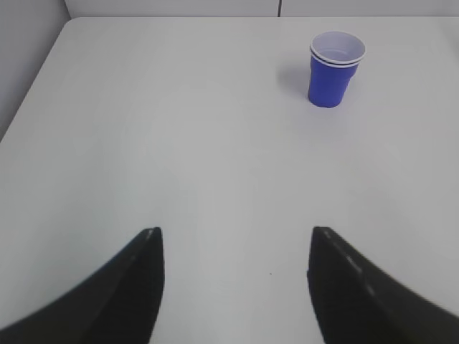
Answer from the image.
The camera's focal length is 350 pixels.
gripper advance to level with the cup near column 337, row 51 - 41.6 cm
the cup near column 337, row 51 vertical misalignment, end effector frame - 3.6 cm up
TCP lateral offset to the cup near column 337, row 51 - 14.6 cm to the right
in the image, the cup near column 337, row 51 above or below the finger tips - above
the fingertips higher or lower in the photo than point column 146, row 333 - higher
